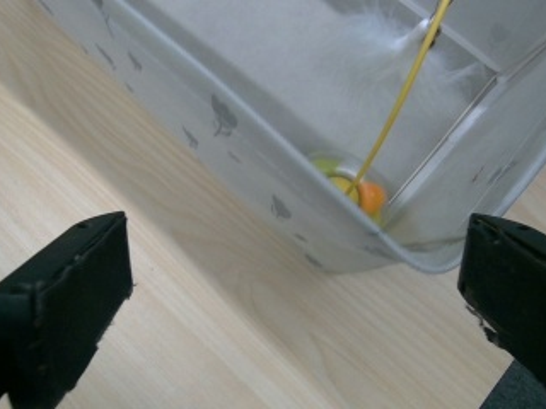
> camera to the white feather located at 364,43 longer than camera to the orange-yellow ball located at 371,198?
yep
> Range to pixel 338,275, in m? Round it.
0.34 m
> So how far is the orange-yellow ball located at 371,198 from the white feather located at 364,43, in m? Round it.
0.17 m
